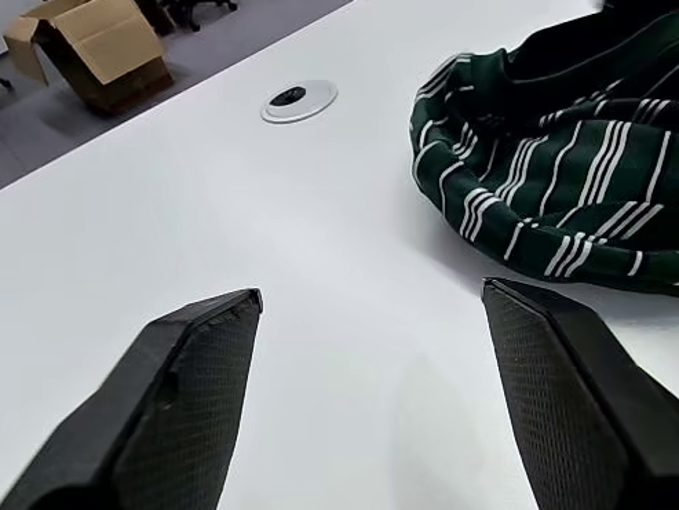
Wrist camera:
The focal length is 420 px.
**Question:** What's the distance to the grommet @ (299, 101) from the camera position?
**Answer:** around 38.1 centimeters

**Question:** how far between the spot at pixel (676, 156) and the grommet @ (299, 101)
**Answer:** around 29.1 centimeters

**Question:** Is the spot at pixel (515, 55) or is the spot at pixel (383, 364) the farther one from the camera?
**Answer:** the spot at pixel (515, 55)

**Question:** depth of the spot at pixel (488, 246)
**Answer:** around 18.9 centimeters

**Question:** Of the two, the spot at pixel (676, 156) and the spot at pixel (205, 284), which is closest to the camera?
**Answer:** the spot at pixel (676, 156)

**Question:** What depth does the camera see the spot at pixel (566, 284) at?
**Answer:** around 18.8 centimeters

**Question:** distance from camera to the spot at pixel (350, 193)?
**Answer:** around 27.6 centimeters

